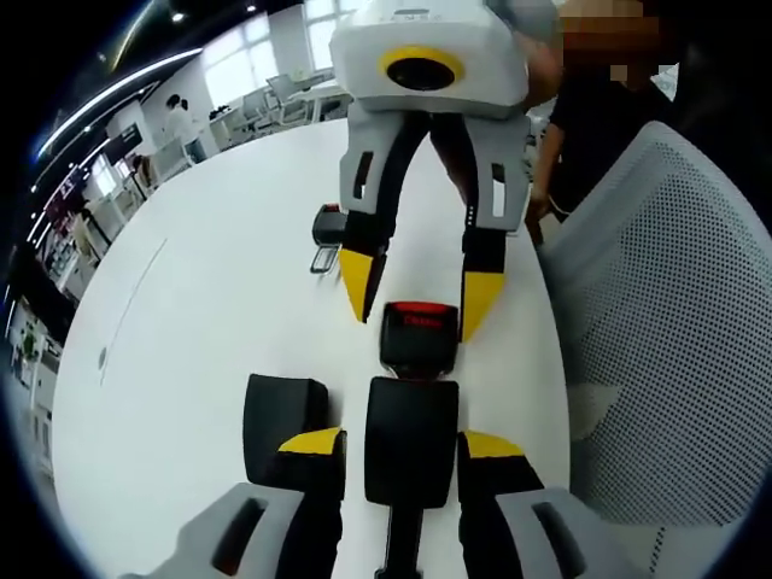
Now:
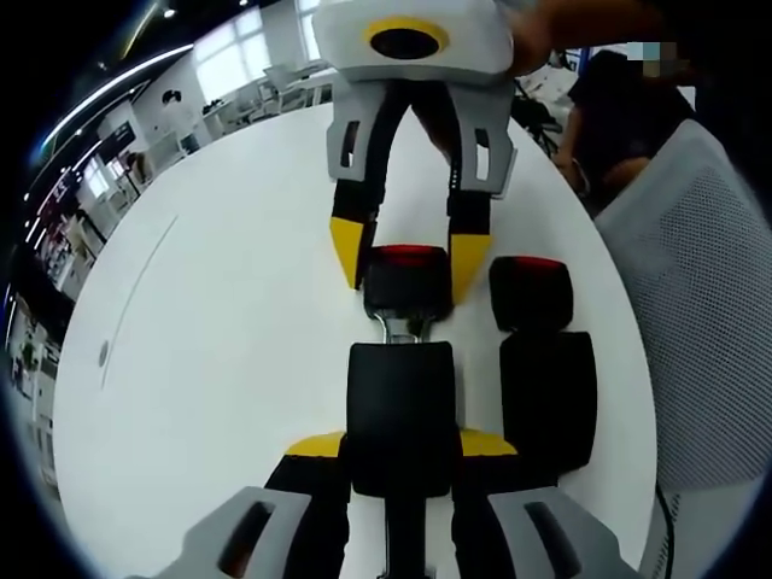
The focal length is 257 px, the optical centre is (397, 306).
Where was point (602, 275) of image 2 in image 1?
[529, 309]
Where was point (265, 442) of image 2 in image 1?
[211, 431]
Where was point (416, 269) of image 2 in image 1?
moved
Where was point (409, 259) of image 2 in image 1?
moved
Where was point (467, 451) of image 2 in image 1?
on the gripper
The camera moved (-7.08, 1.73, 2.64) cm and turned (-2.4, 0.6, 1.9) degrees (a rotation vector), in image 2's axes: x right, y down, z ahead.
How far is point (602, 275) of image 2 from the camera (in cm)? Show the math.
In image 1: (529, 309)
Lens distortion: too large to triangulate
Depth ≈ 17.2 cm
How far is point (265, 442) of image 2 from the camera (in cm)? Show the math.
In image 1: (211, 431)
Lens distortion: too large to triangulate
Depth ≈ 13.1 cm
